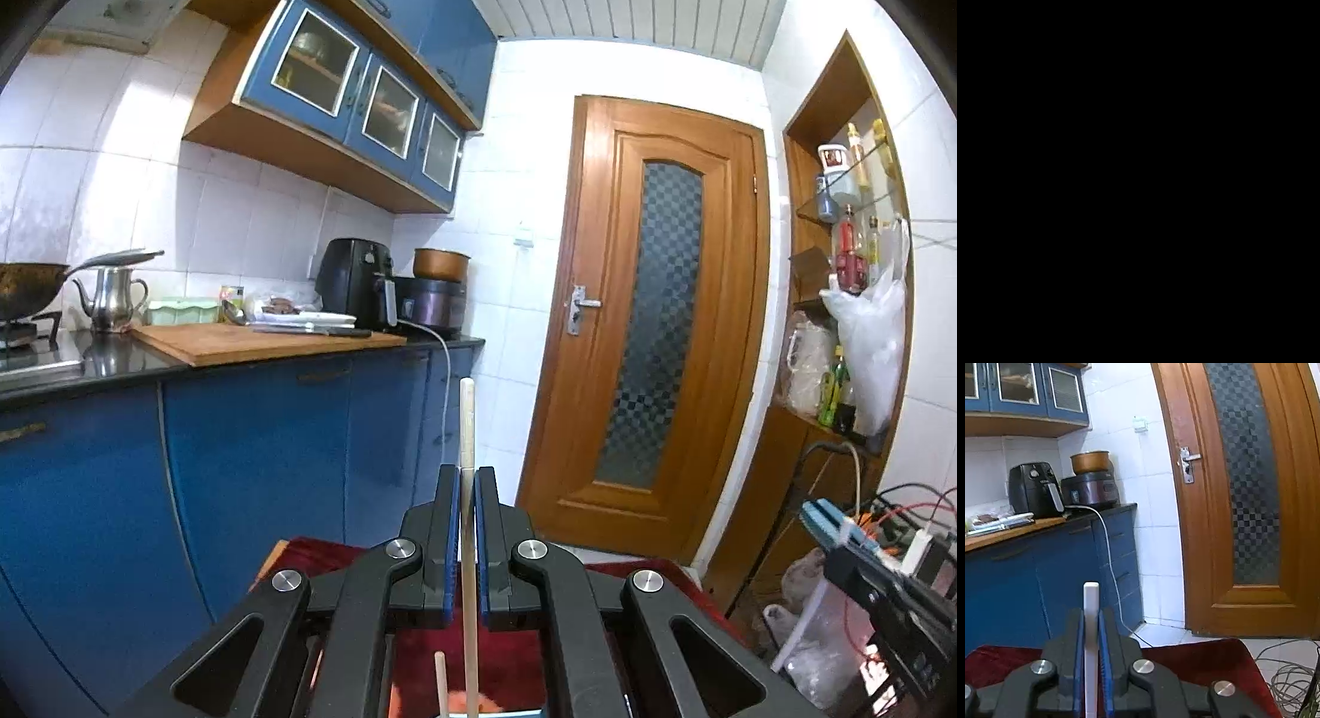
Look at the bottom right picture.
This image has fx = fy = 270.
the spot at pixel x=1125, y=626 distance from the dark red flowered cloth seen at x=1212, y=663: 118 centimeters
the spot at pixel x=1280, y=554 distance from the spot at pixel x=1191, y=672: 106 centimeters
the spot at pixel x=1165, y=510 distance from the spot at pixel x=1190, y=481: 26 centimeters
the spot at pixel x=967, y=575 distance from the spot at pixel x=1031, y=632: 35 centimeters
